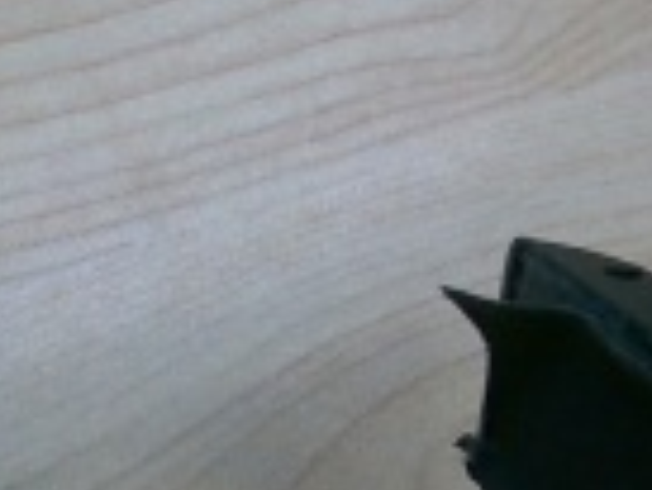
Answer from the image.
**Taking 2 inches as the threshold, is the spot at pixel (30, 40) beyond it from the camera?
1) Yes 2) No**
1)

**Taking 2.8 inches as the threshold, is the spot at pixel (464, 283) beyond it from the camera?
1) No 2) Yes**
2)

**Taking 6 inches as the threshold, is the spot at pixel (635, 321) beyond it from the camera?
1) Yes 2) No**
2)

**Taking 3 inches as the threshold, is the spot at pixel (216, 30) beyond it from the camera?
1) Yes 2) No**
1)

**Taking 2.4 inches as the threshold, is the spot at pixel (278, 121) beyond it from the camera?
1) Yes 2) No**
1)

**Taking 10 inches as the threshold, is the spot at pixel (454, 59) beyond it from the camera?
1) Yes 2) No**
2)

